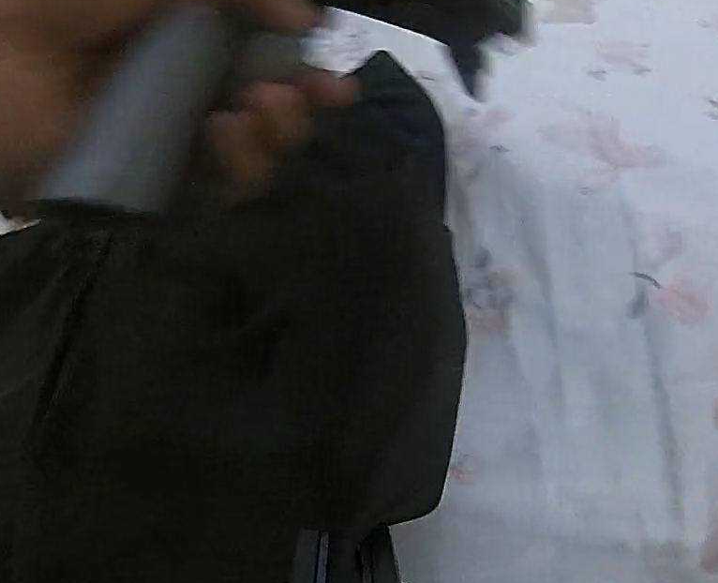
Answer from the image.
hey which is further back, the white floral bedsheet at (697, 264) or the point at (182, 377)
Tell me briefly.
Looks like the point at (182, 377).

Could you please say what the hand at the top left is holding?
A grey, cylinder-like object

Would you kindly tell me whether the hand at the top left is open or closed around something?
Closed around something

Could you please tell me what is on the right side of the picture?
It is a white fabric with a pink and grey floral pattern.

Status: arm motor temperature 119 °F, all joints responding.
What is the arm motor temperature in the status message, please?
119 °F

